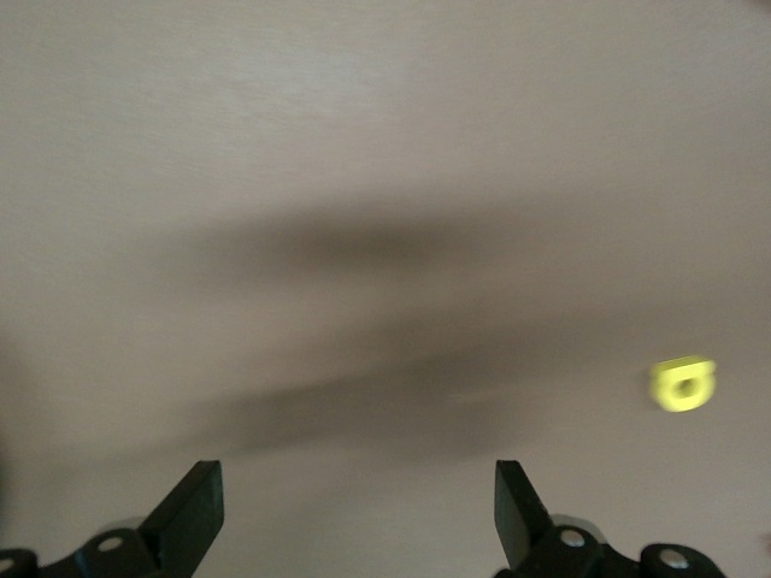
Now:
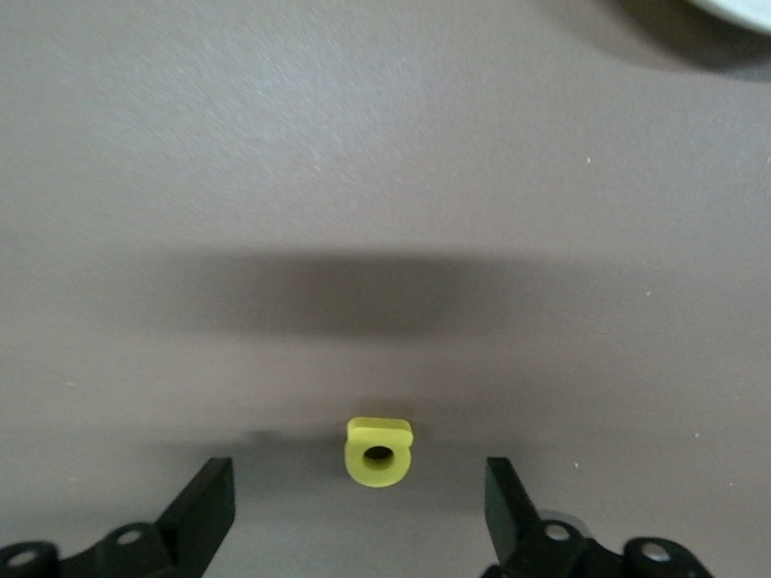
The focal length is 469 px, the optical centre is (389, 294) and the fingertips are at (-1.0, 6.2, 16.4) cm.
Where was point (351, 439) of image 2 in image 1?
[661, 378]
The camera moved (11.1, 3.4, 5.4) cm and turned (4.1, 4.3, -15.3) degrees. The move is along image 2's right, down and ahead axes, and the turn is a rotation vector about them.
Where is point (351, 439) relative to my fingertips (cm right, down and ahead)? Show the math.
Same point in image 1: (661, 378)
Lens distortion: small
Without the rotation = (661, 378) rotated by (-4.1, -4.3, 15.3) degrees = (586, 472)
Parallax in x = 586 - 351 = 235 px
Pixels from centre = 586 - 389 = 197 px
Depth = (focal length * move right - pixels from centre * move ahead) / parallax = (469 * 11.1 - 197 * 5.4) / 235 = (5205.9 - 1063.8) / 235 = 4142.1 / 235 = 17.6 cm
Right of the camera = (x - centre x) * depth / focal length = (351 - 389) * 17.6 / 469 = -1.4 cm
Down from the camera = (y - centre y) * depth / focal length = (439 - 294) * 17.6 / 469 = 5.4 cm
From the fingertips = (right, down, depth) - fingertips = (-1.4, 5.4, 17.6) - (-1.0, 6.2, 16.4) = (-0.4, -0.8, 1.2) cm
Is that point where the fingertips would close? maybe
